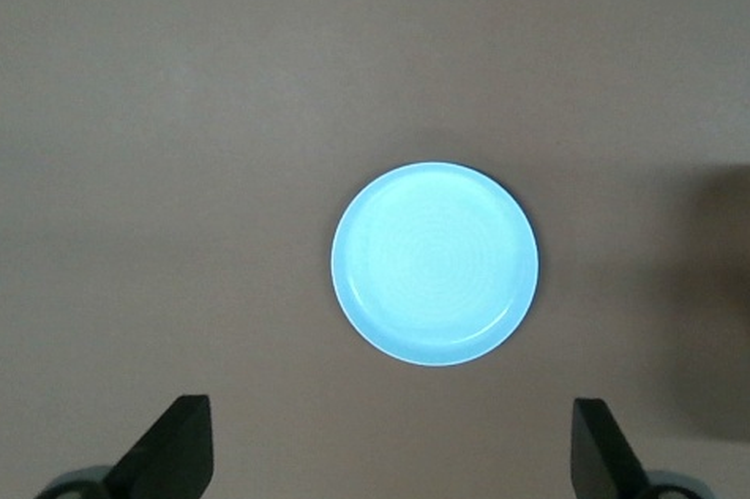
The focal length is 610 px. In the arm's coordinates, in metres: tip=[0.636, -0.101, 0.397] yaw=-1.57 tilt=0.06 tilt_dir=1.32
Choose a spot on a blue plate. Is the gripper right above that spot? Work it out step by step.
Blue plate: pixel (435, 262)
Spot straight below the gripper: (446, 237)
Gap right in the image ≈ -0.011 m
Gap up in the image ≈ -0.023 m
Image right, in the arm's axes = (cos(yaw), sin(yaw)) = (cos(-1.57), sin(-1.57)) = (0.001, -1.000)
Image up, in the arm's axes = (-sin(yaw), cos(yaw)) = (1.000, 0.001)
Move = gap right × image right + gap up × image up = -0.011 × (0.001, -1.000) + (-0.023) × (1.000, 0.001) = (-0.023, 0.011) m
New position = tip + move = (0.636, -0.101) + (-0.023, 0.011) = (0.613, -0.090) m
Length of the move = √((-0.023)² + 0.011²) = 0.025 m
Lined up (within 0.02 m)? 0.025 ≥ 0.02, so no
